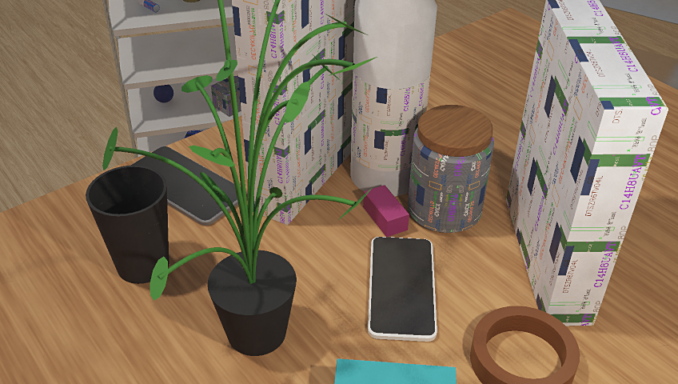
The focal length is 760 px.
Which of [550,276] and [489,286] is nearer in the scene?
[550,276]

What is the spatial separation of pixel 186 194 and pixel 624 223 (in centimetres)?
49.8

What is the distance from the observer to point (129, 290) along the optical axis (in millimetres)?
811

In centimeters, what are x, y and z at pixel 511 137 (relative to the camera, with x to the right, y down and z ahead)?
(23.3, -7.4, 103.0)

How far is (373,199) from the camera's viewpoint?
0.887 metres

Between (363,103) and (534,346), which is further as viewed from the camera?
(363,103)

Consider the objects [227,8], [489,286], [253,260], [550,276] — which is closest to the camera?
[253,260]

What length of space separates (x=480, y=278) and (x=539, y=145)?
6.20 inches

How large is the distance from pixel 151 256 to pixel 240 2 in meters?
0.276

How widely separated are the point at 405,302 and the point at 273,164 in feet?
0.687

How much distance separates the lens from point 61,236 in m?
0.874

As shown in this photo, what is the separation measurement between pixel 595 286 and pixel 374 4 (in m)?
0.358

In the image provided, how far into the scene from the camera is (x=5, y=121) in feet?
8.797

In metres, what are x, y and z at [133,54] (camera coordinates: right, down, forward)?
(-0.566, -0.379, 2.096)

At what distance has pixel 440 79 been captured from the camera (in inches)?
44.90

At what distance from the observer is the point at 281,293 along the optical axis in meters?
0.710

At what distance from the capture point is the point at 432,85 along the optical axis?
1.128 m

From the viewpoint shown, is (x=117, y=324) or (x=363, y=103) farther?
(x=363, y=103)

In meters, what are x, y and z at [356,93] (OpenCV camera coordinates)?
(0.020, -0.112, 0.865)

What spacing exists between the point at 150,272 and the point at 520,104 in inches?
22.76

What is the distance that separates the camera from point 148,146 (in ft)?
7.523

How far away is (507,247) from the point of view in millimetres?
867

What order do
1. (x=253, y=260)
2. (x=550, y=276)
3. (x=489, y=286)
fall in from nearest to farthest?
(x=253, y=260) < (x=550, y=276) < (x=489, y=286)
